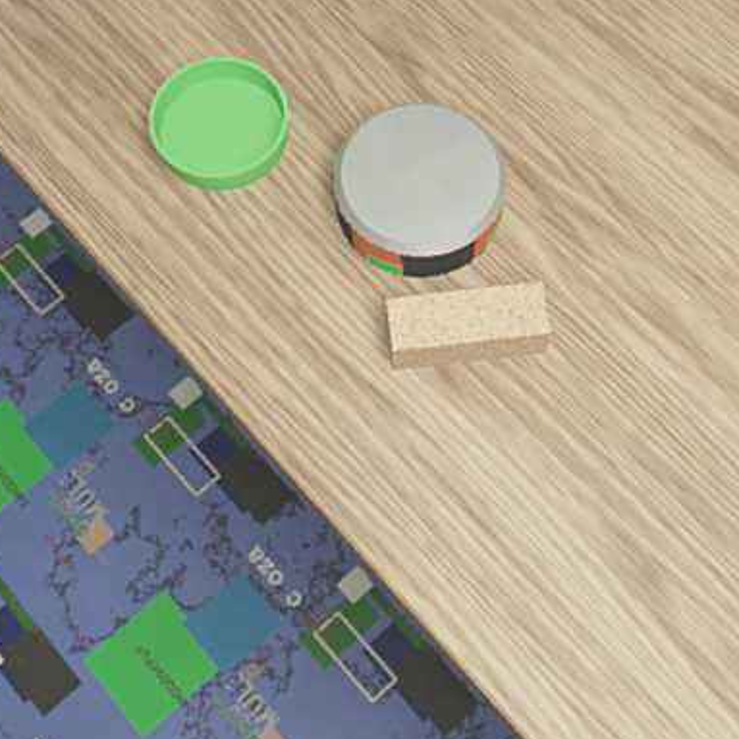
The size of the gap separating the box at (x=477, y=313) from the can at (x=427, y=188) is 18 mm.
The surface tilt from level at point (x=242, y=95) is 0 deg.
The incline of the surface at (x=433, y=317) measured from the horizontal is 0 deg.
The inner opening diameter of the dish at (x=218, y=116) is 67 mm.
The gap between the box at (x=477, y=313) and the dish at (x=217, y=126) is 101 mm.
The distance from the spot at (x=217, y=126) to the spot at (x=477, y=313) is 178 mm.
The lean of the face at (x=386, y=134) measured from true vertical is 90 deg.
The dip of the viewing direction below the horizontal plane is 71 deg.
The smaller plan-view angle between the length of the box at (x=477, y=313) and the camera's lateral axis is 6 deg.
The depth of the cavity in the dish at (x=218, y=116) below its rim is 14 mm.
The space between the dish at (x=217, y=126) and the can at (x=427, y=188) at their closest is 33 mm.
